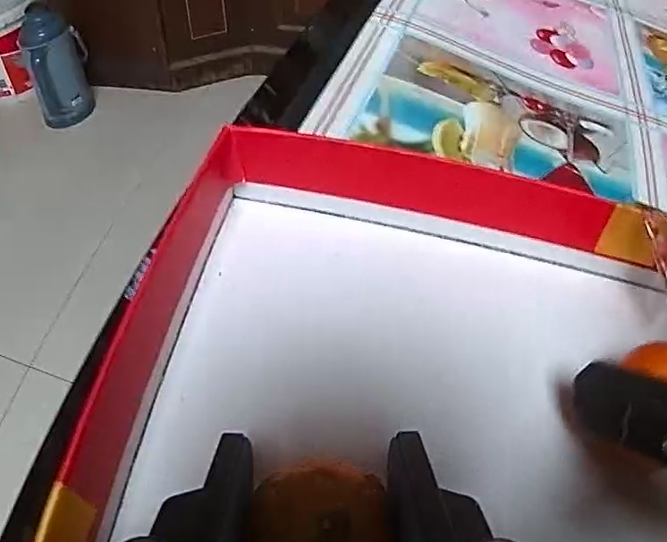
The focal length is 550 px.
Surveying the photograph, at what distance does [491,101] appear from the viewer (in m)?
0.240

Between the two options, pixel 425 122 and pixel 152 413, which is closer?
pixel 152 413

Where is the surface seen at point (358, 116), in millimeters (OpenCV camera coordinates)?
(10, -62, 214)

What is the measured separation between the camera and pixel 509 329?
156 millimetres

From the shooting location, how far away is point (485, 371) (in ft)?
0.483

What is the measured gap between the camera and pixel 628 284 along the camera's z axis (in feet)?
0.569

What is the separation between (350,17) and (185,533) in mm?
262

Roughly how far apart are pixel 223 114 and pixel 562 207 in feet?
4.453

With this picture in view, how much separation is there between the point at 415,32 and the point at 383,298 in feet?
0.553

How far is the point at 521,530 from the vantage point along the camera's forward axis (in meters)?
0.120

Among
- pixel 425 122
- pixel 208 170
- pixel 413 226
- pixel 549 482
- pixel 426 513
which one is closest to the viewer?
pixel 426 513

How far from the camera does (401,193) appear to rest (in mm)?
170

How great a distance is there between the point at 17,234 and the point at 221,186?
1219mm

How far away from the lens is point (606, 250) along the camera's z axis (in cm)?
16.8

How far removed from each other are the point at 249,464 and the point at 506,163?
162mm

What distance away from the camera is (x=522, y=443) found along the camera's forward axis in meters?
0.134

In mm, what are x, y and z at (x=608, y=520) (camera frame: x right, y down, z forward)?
(74, 65, 122)

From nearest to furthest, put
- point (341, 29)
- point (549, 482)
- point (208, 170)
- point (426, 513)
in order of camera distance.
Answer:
point (426, 513) → point (549, 482) → point (208, 170) → point (341, 29)

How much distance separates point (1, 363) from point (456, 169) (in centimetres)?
107.8

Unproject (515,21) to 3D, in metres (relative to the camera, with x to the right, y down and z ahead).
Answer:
(0.111, -0.154, 0.300)

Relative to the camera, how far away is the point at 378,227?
0.578 feet

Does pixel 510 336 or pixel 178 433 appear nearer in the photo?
pixel 178 433

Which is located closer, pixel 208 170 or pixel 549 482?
pixel 549 482
